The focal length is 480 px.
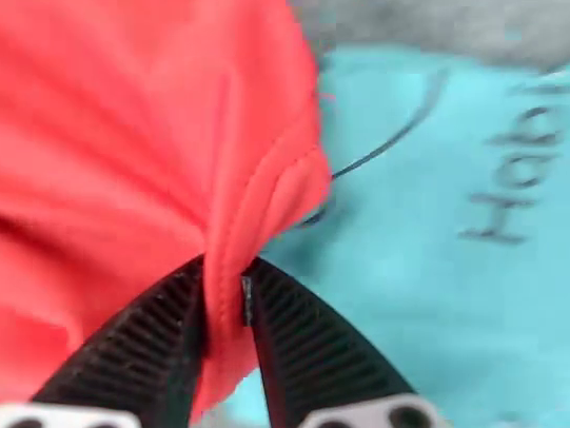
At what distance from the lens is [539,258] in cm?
16.3

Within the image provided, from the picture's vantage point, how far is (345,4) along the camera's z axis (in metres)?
0.148

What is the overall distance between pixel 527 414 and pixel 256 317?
0.141 meters

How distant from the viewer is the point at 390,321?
7.06 inches

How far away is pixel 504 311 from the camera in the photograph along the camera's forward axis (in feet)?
0.571

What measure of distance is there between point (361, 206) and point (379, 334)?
0.054 metres

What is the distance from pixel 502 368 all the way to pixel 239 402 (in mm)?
102

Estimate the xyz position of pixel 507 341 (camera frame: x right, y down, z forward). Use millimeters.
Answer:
(81, 46, 180)

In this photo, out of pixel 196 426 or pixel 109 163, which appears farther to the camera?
pixel 196 426

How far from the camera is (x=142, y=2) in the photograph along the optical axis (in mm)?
138

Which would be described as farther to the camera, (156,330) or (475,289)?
(475,289)

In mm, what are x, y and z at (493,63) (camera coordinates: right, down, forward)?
(67, -48, 157)

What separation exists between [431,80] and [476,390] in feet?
0.402

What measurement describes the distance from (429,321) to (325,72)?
0.098 m

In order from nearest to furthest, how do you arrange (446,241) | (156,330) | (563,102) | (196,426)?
(156,330)
(563,102)
(446,241)
(196,426)

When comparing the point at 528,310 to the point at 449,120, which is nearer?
the point at 449,120

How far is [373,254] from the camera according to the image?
0.551ft

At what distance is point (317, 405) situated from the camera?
0.275 ft

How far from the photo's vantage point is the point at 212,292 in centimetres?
12.2

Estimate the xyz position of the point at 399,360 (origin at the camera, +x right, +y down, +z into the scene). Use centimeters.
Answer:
(4.4, 5.6, 18.7)

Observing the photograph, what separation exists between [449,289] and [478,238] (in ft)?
0.071

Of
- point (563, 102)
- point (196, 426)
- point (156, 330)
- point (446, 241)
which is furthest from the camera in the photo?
point (196, 426)

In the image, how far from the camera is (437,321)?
178mm
